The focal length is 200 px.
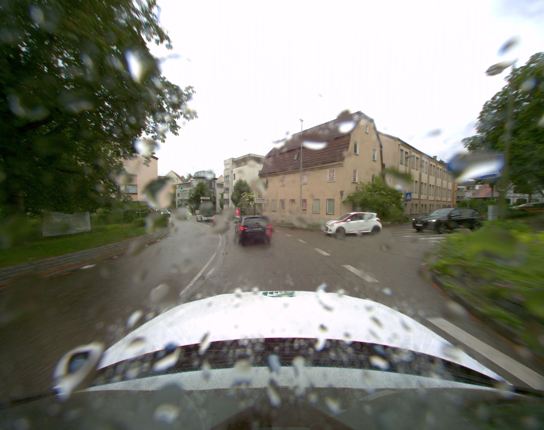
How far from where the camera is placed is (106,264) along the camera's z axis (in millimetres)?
6959

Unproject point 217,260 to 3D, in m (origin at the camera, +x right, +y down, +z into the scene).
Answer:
(-2.03, 1.61, 7.08)

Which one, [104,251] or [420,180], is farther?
[420,180]

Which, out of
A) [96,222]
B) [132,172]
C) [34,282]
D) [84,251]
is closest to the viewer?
[34,282]

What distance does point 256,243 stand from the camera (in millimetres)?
9844

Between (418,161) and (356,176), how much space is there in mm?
19920

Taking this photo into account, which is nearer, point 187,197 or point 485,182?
point 485,182

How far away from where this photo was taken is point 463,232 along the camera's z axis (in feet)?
19.8

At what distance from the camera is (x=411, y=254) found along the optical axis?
7153 millimetres

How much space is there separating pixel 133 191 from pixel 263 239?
2968 cm

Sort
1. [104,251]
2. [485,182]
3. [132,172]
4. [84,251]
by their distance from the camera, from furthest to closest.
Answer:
1. [132,172]
2. [485,182]
3. [104,251]
4. [84,251]

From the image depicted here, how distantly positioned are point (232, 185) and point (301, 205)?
33.1 m

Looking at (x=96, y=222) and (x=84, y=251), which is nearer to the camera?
(x=84, y=251)

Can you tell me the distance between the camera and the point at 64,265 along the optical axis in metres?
6.19

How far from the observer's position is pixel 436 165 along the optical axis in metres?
39.1

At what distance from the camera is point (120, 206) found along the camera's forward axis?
1264 cm

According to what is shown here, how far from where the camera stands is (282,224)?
20.6m

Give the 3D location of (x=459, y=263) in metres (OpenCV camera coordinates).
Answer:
(4.02, 1.07, 4.44)

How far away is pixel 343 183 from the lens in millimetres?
19152

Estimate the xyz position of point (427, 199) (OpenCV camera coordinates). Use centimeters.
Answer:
(2690, -252, 3599)

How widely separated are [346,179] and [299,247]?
41.3 feet

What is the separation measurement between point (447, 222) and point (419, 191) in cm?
2365

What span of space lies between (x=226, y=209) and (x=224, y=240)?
41.8m
